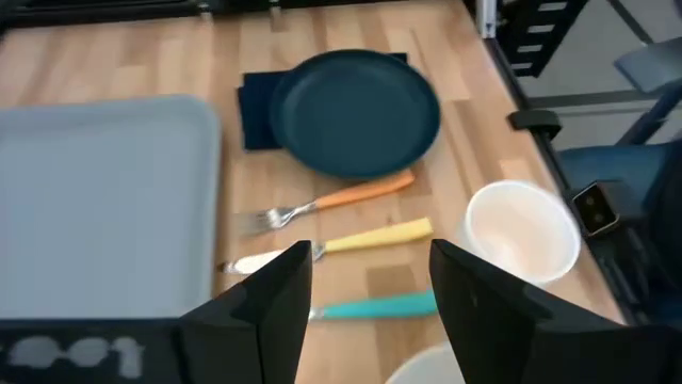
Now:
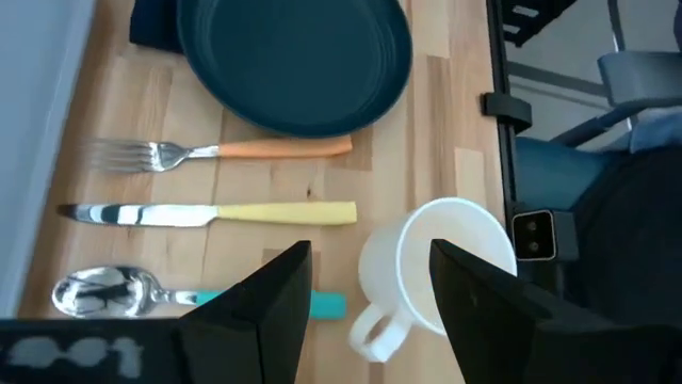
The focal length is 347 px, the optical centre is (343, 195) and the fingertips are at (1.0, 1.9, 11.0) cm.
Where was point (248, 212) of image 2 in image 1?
[347, 243]
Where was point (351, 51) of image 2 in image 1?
[392, 113]
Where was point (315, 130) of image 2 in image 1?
[381, 171]
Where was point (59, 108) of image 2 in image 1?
[211, 199]
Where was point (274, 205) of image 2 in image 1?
[365, 233]
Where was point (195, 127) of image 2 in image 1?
[296, 193]
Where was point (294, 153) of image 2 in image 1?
[370, 193]
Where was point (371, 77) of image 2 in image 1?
[412, 126]
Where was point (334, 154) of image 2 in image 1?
[401, 187]
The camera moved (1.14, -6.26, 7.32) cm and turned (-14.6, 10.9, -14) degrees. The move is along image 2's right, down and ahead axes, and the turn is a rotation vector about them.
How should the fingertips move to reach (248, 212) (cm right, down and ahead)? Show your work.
Same point in image 1: (347, 243)
Lens distortion: small
Without the rotation = (347, 243) rotated by (14.6, -10.9, 14) degrees = (280, 146)
Disparity in y = 146 − 212 = -66 px
Pixels from centre = 146 − 195 = -49 px
Depth = (focal length × move down − pixels from centre × move ahead) / disparity = (347 × (-6.26) − (-49) × 7.32) / (-66) = (-2172.22 − (-358.68)) / (-66) = -1813.54 / (-66) = 27.5 cm
Right of the camera = (x − centre x) × depth / focal length = (248 − 343) × 27.5 / 347 = -7.5 cm
Down from the camera = (y − centre y) × depth / focal length = (212 − 195) × 27.5 / 347 = 1.3 cm
From the fingertips = (right, down, depth) − fingertips = (-7.5, 1.3, 27.5) − (1.0, 1.9, 11.0) = (-8.5, -0.6, 16.5) cm
Between the fingers? no
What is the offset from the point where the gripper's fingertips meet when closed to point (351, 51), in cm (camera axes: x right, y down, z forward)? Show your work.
Same point in image 1: (392, 113)
Lens distortion: small
Without the rotation = (392, 113) rotated by (14.6, -10.9, 14) degrees = (359, 22)
Disparity in y = 22 − 51 = -29 px
Pixels from centre = 22 − 195 = -173 px
Depth = (focal length × move down − pixels from centre × move ahead) / disparity = (347 × (-6.26) − (-173) × 7.32) / (-29) = (-2172.22 − (-1266.36)) / (-29) = -905.86 / (-29) = 31.2 cm
Right of the camera = (x − centre x) × depth / focal length = (351 − 343) × 31.2 / 347 = 0.7 cm
Down from the camera = (y − centre y) × depth / focal length = (51 − 195) × 31.2 / 347 = -12.9 cm
From the fingertips = (right, down, depth) − fingertips = (0.7, -12.9, 31.2) − (1.0, 1.9, 11.0) = (-0.3, -14.8, 20.2) cm
Between the fingers? no
